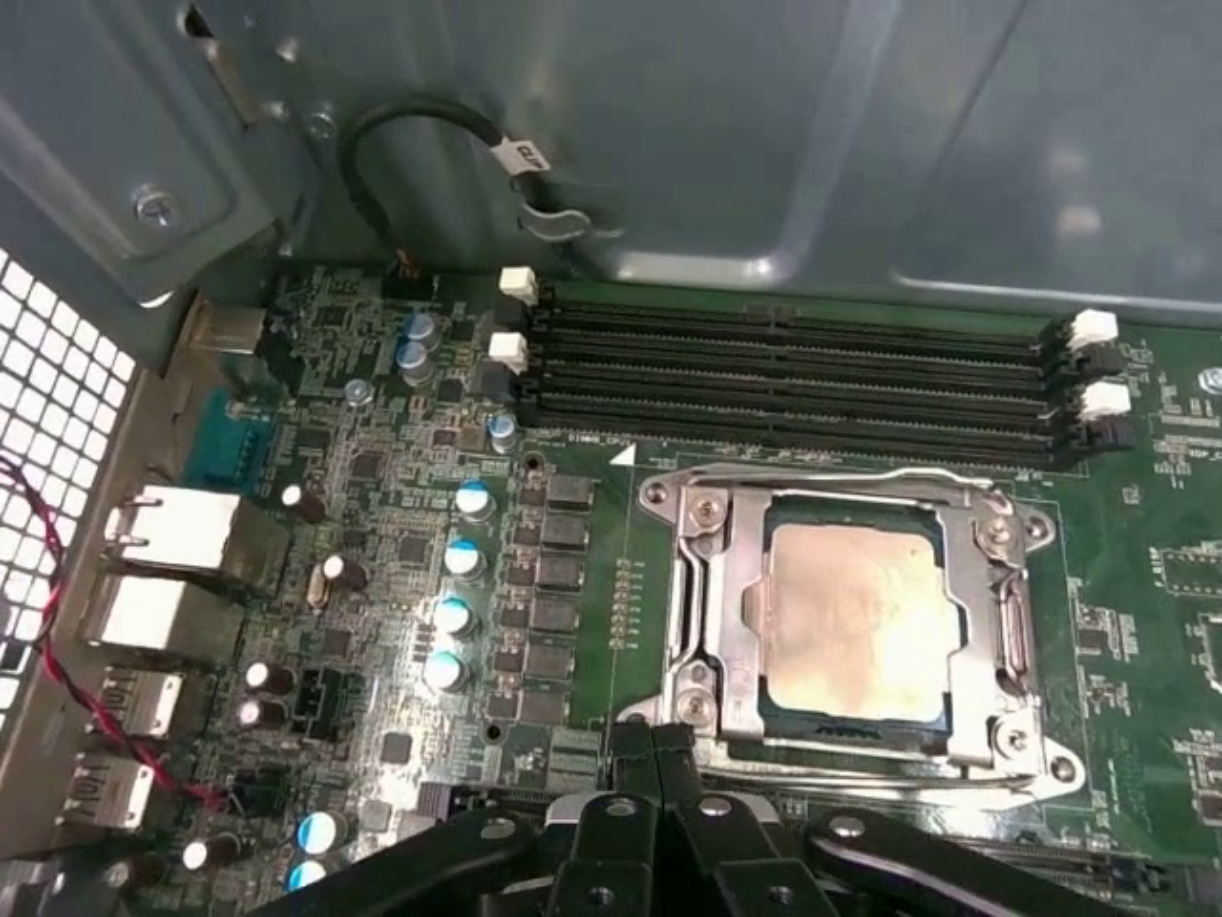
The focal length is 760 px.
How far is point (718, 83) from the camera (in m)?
0.155
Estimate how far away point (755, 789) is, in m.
0.165
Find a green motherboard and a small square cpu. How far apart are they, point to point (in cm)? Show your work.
Green motherboard: pixel (575, 575), depth ≈ 18.1 cm
Small square cpu: pixel (854, 619), depth ≈ 17.1 cm
Difference across the image ≈ 6.4 cm
Depth difference = 18.1 − 17.1 = 1.0 cm
Distance = √(difference across the image² + depth difference²) = √(6.4² + 1.0²) = 6.5 cm
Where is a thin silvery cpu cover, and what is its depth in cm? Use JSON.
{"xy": [737, 623], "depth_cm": 17.3}
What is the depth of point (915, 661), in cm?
16.7
